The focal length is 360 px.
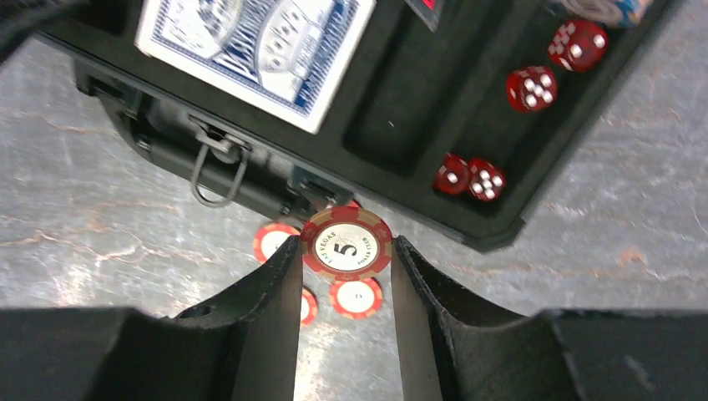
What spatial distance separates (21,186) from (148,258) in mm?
101

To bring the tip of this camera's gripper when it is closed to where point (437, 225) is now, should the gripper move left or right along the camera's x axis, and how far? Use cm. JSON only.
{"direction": "right", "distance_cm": 4.7}

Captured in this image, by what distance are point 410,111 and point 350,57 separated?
4.8 cm

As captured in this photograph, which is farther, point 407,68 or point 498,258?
point 498,258

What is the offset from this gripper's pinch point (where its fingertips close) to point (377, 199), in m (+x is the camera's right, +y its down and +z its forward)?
(0.015, -0.018, 0.041)

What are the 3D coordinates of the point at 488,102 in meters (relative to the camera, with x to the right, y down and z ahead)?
(0.072, -0.053, 0.191)

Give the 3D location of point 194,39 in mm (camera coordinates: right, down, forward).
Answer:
(-71, -73, 163)

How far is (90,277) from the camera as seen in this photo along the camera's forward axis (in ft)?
0.93

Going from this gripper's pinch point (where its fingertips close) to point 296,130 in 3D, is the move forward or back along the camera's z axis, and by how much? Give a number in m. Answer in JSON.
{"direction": "forward", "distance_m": 0.031}

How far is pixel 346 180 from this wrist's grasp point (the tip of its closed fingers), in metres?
0.05

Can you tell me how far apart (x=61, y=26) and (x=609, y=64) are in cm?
25.8

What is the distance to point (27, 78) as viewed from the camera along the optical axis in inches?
9.14

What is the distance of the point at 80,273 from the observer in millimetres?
281

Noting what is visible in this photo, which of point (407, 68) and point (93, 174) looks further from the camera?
point (93, 174)

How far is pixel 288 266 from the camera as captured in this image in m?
0.11

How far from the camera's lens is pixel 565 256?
25.3 cm

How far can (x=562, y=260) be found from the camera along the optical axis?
254 mm

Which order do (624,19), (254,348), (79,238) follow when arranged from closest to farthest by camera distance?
(254,348) < (624,19) < (79,238)

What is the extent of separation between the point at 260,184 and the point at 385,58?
0.11 m

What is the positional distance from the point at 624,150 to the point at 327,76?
0.20m

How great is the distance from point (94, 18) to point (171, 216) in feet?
0.44

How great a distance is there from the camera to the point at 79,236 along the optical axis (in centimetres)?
27.0

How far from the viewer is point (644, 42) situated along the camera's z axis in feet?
0.52

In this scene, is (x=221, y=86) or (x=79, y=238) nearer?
(x=221, y=86)

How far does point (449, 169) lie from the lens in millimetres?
189

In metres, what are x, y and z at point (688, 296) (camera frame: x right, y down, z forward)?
(0.242, 0.068, 0.258)

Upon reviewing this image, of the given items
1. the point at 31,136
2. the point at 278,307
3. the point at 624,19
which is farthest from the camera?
the point at 31,136
